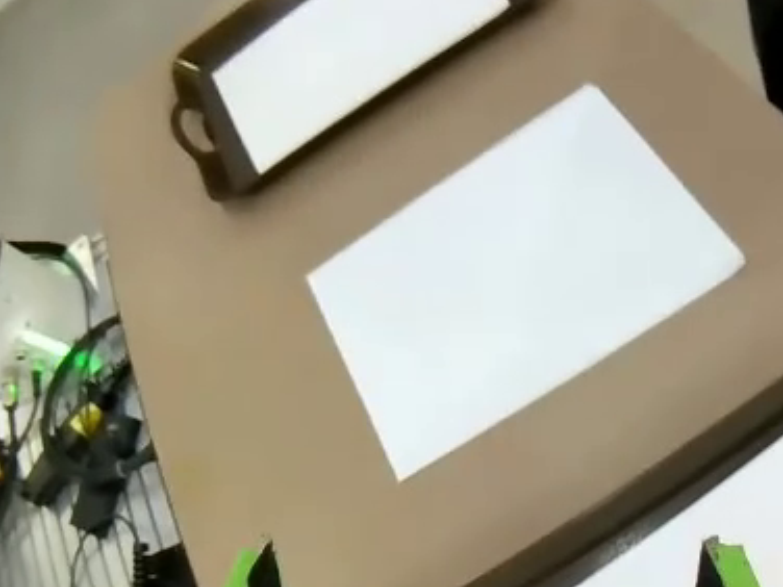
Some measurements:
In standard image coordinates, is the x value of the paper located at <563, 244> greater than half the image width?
yes
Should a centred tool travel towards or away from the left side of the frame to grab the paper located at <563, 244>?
away from
